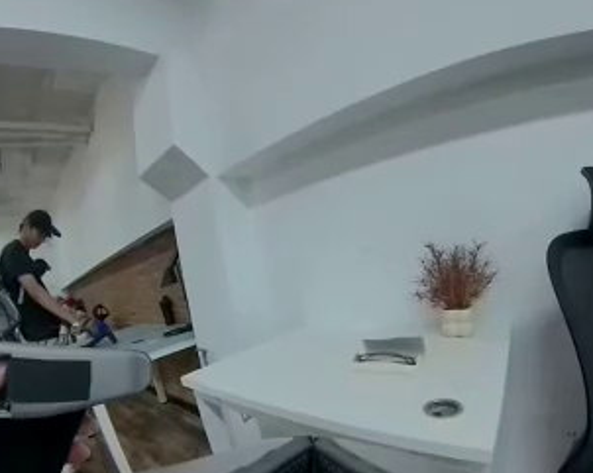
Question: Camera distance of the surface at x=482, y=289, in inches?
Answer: It's 27.1 in away.

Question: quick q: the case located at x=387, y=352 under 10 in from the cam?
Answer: no

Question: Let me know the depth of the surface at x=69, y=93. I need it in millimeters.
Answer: 2653 mm from the camera.

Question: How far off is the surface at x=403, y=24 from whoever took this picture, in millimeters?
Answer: Estimated at 773 mm.

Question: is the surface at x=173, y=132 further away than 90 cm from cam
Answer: yes

